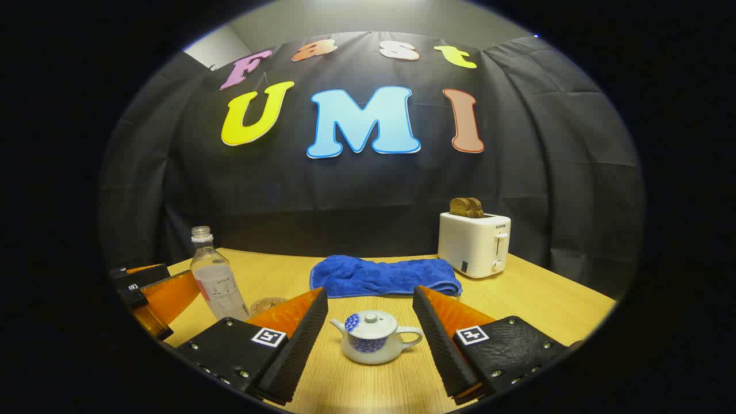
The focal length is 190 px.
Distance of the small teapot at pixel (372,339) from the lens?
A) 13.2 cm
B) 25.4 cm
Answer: A)
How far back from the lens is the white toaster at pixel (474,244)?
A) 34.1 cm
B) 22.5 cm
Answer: A)
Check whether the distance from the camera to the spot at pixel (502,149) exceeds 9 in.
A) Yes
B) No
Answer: A)
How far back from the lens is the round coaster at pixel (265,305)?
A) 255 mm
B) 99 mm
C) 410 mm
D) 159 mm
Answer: A)
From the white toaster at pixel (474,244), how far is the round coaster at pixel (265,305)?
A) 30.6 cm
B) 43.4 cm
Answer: B)
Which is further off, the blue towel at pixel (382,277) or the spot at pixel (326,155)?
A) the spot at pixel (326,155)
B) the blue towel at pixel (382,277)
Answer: A)
